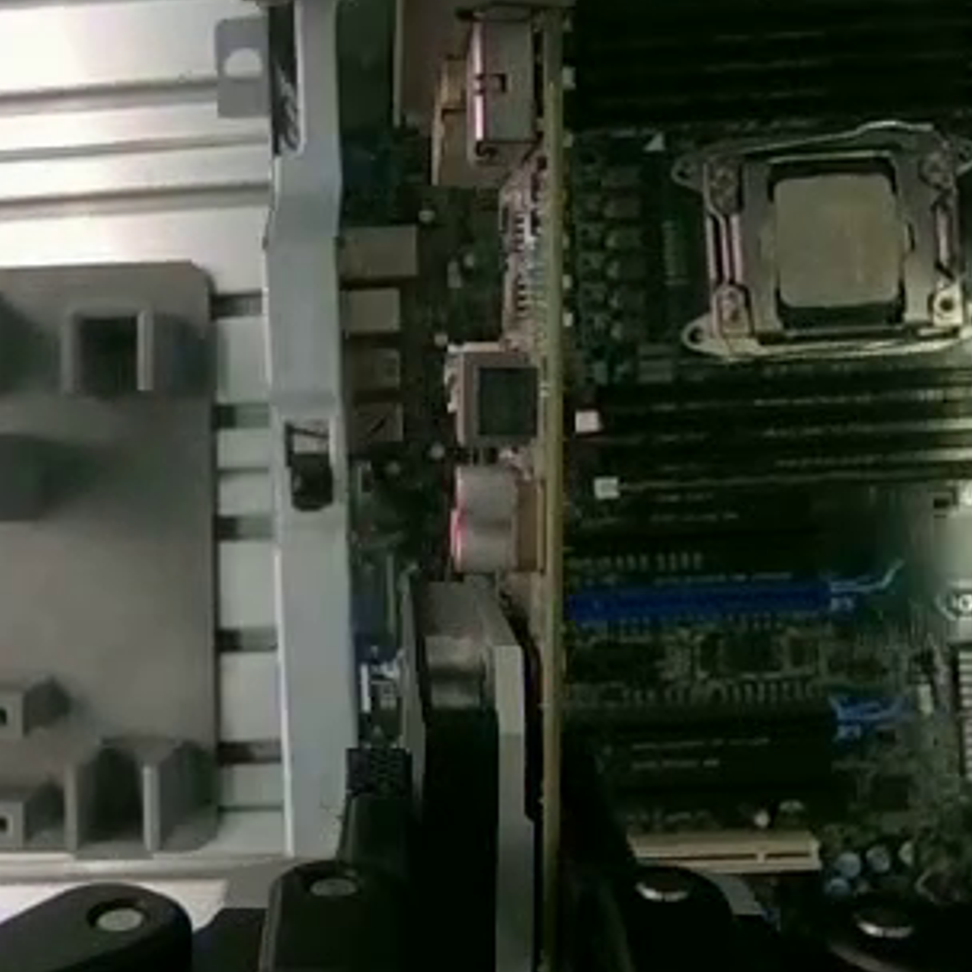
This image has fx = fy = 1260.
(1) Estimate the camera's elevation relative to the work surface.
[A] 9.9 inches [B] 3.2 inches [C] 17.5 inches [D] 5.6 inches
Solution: [C] 17.5 inches
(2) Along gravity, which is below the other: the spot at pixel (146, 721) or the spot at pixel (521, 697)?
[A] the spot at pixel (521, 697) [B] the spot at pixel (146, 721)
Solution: [B] the spot at pixel (146, 721)
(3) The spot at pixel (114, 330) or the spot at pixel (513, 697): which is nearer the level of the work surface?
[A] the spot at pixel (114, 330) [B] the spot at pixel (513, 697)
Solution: [A] the spot at pixel (114, 330)
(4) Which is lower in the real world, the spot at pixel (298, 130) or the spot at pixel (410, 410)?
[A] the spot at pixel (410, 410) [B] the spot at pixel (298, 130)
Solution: [A] the spot at pixel (410, 410)
